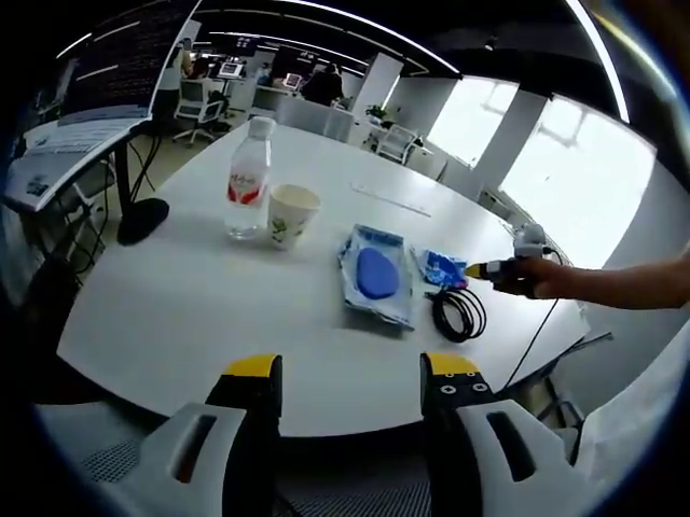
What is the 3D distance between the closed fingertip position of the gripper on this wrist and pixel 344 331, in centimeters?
15.3

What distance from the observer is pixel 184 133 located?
203.4 centimetres

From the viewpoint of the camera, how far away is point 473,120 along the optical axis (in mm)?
3055

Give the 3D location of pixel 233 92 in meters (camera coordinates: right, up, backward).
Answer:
(-2.511, 3.500, -3.396)

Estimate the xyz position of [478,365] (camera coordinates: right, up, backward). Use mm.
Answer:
(209, -180, -303)

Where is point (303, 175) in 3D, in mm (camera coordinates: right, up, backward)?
(-129, 219, -573)

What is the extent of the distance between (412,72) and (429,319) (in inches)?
277.79

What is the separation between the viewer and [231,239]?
0.30 meters

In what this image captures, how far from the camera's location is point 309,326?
256mm

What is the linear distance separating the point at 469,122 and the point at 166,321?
4517mm

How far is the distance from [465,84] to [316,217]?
5.03m

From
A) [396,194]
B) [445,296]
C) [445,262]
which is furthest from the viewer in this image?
[396,194]

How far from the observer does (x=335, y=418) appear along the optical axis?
183 millimetres

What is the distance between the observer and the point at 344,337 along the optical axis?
264mm

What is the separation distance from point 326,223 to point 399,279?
0.17 m

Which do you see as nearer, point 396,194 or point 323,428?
point 323,428

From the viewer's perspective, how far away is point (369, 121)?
133.38 inches

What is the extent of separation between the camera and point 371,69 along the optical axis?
4286 mm

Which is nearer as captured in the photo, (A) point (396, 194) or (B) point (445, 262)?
(B) point (445, 262)

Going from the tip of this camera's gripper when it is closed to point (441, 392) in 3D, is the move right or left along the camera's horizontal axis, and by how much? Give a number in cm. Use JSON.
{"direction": "right", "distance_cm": 3.8}

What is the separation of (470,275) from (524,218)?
2.54 meters

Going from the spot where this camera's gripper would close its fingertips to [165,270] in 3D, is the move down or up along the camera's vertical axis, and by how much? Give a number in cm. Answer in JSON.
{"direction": "up", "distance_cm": 3.3}

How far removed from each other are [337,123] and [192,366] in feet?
4.15

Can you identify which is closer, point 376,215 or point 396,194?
point 376,215

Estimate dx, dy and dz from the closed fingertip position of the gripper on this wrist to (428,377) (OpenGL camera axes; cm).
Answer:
(3.6, -0.2, 3.9)

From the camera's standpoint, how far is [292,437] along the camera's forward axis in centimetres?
15.3

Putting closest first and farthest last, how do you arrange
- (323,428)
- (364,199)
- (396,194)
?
(323,428), (364,199), (396,194)
